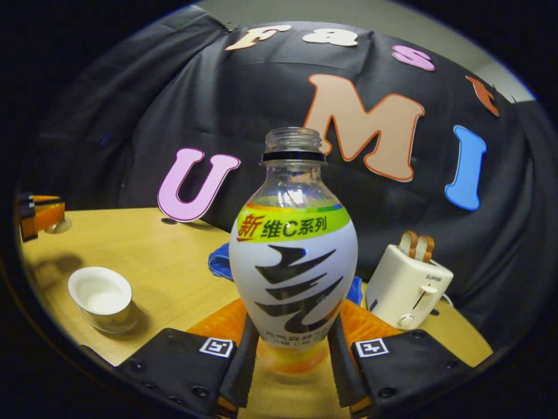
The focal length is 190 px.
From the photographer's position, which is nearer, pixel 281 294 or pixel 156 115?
pixel 281 294

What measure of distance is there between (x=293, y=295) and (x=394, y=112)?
2.139 feet

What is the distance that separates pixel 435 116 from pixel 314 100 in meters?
0.446

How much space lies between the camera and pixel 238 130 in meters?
0.643

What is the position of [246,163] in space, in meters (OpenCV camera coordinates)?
(-0.120, -0.186, 0.650)

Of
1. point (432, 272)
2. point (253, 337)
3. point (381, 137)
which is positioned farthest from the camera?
point (381, 137)

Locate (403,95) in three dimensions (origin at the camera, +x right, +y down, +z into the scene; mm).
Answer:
(417, -458, 428)

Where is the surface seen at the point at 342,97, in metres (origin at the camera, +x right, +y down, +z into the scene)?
(0.187, -0.403, 0.468)

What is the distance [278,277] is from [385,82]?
756mm

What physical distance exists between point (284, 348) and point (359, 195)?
52.9 centimetres

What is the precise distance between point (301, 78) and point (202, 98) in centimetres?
47.3

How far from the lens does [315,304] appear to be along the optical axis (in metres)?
0.072

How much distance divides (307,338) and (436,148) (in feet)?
2.264

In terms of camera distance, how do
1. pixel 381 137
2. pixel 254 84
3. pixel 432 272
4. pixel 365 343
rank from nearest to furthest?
pixel 365 343
pixel 432 272
pixel 381 137
pixel 254 84

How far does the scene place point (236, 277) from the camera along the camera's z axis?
0.081 metres

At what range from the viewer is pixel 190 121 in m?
0.706

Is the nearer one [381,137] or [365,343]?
[365,343]

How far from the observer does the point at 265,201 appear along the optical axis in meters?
0.083

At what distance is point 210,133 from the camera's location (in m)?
0.693

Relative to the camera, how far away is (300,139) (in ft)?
0.290

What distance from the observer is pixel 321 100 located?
486mm

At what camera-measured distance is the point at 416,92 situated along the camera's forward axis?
41.2 cm

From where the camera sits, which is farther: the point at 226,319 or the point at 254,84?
the point at 254,84
